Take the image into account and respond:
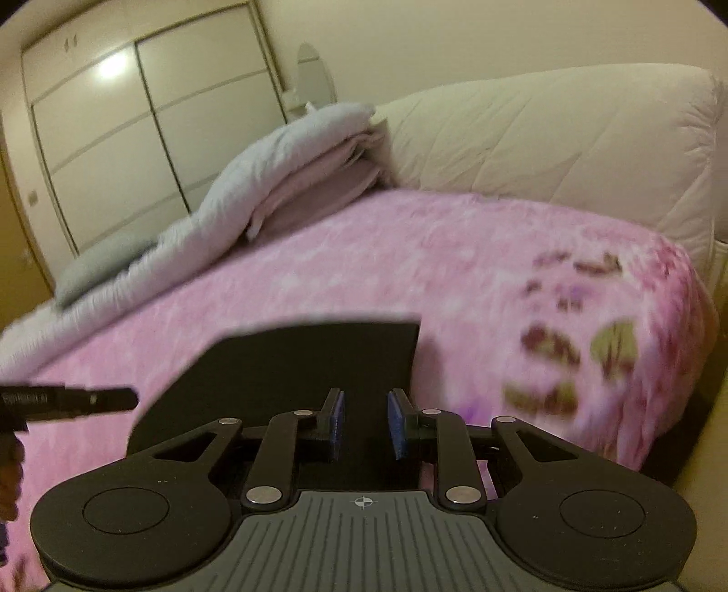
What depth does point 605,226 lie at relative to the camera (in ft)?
1.289

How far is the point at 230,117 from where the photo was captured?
1813mm

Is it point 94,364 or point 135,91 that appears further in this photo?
point 135,91

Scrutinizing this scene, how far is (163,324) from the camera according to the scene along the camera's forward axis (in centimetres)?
61.4

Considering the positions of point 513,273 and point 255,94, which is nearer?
point 513,273

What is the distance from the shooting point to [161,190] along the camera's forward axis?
5.841ft

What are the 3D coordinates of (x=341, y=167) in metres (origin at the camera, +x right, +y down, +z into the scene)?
(-0.065, -0.433, 0.920)

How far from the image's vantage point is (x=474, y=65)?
0.658 meters

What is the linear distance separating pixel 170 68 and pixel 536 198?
230.9 centimetres

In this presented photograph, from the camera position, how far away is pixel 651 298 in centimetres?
25.8

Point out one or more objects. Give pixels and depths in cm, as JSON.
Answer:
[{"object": "quilted cream duvet", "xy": [546, 137], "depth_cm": 45.6}]

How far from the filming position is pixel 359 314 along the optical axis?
16.09 inches

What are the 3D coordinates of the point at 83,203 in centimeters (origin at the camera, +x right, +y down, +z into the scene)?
(-179.1, -73.2, 153.7)

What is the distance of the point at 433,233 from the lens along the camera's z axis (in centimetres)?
56.1

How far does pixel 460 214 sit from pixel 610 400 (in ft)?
1.532

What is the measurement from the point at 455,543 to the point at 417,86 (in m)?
1.151

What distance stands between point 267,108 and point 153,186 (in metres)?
0.906

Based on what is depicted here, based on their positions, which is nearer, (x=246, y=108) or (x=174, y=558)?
(x=174, y=558)
